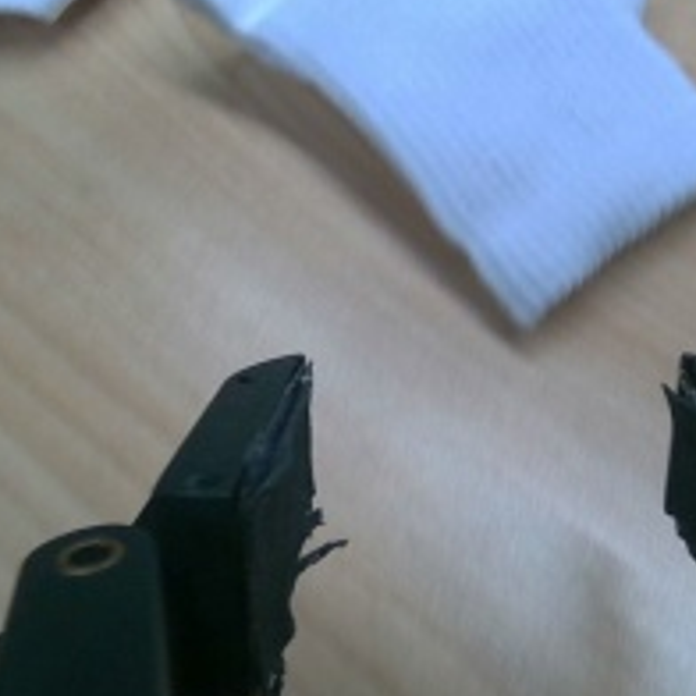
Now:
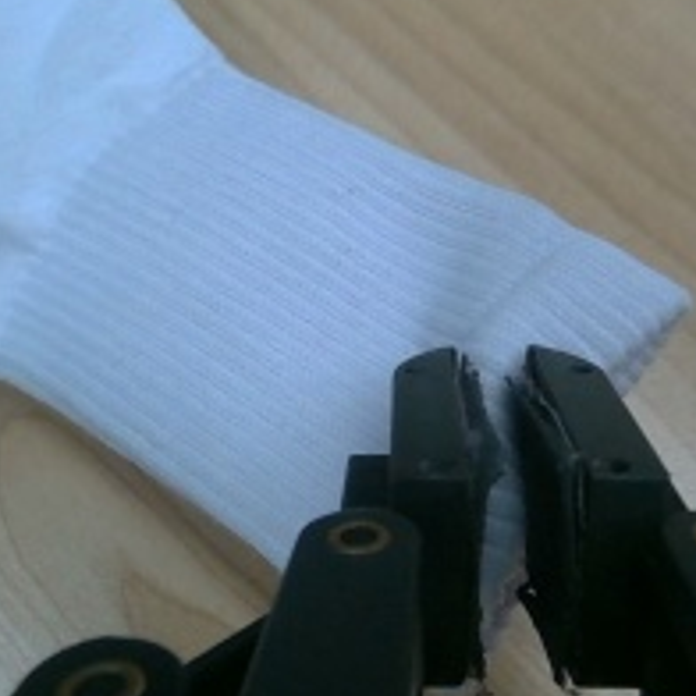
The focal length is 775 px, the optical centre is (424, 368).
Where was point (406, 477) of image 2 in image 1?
on the gripper
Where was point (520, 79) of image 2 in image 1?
[108, 397]
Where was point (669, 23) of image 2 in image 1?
[254, 308]
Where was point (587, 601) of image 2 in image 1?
on the gripper
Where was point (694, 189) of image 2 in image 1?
hidden
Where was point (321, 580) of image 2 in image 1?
on the gripper
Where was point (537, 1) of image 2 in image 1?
[129, 305]
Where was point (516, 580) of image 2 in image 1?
on the gripper
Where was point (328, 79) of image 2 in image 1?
out of view
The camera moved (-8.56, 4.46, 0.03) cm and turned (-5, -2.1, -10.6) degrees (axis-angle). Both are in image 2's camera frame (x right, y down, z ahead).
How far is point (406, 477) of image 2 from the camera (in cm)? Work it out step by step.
Same point in image 1: it moves with the camera, so can't triangulate
Estimated depth ≈ 7.6 cm
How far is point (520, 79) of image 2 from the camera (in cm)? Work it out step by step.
Same point in image 1: (108, 397)
Lens distortion: small
Without the rotation = (108, 397) rotated by (5, 2.1, 10.6) degrees = (146, 274)
Parallax in x = 146 - 520 = -374 px
Pixels from centre = 146 - 424 = -278 px
Depth = (focal length · move right - pixels from centre · move ahead) / parallax = (775 · (-8.56) - (-278) · 0.03) / (-374) = (-6634 - (-8.34)) / (-374) = -6625.66 / (-374) = 17.7 cm
